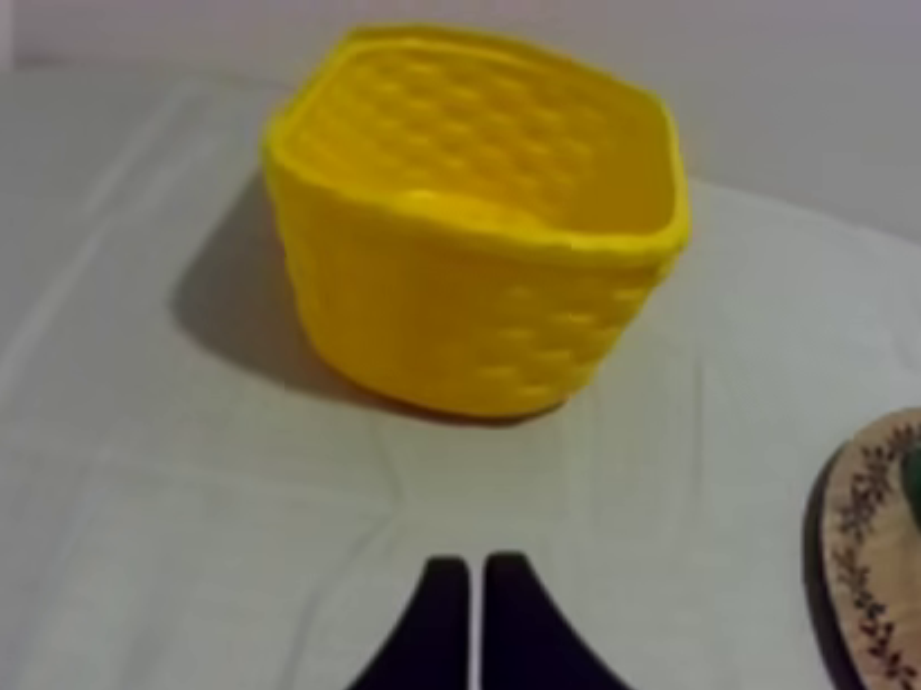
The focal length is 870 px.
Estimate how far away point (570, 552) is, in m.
0.371
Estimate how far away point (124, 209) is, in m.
0.513
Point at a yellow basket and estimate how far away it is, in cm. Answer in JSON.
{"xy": [476, 169], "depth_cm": 54.3}
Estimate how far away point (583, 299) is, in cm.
35.9
